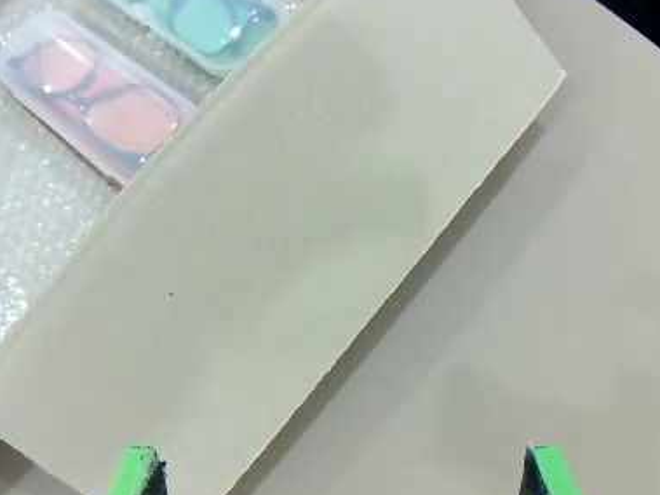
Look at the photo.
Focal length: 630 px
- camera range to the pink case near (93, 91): 38 centimetres.
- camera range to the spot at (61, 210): 36 centimetres.
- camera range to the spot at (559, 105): 37 centimetres.
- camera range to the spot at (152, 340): 27 centimetres.
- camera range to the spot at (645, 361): 32 centimetres.
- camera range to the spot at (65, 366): 25 centimetres.
